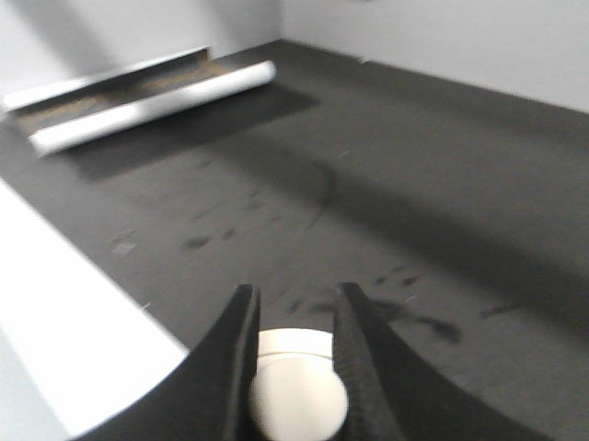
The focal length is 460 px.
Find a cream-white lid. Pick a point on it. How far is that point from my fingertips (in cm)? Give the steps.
Where the fingertips would meet: pixel (295, 318), depth ≈ 12.0 cm
Cream-white lid: pixel (297, 396), depth ≈ 8.6 cm
Ahead = object depth − fingertip depth = 8.6 − 12.0 = -3.4 cm
Right of the fingertips ≈ 0.0 cm
Down from the fingertips ≈ 0.6 cm
Straight-line distance = √(ahead² + right² + down²) = √((-3.4)² + 0.0² + 0.6²) = 3.5 cm
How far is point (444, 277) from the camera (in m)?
0.449
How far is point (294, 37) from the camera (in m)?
1.103
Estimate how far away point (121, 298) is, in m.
0.400
